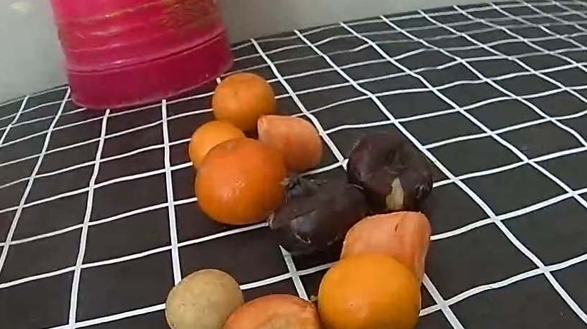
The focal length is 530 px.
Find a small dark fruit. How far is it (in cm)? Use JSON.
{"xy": [392, 172], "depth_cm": 22.9}
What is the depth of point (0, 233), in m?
0.27
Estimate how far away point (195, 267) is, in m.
0.23
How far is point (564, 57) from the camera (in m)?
0.39
